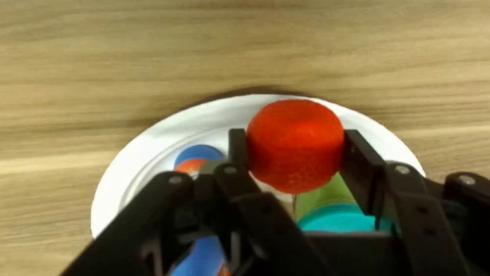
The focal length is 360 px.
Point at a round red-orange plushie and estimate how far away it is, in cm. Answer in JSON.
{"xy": [294, 128], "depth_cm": 14.9}
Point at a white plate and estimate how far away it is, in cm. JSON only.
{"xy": [197, 126], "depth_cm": 20.5}
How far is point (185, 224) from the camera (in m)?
0.12
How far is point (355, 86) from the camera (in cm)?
20.6
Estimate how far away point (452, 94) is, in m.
0.21
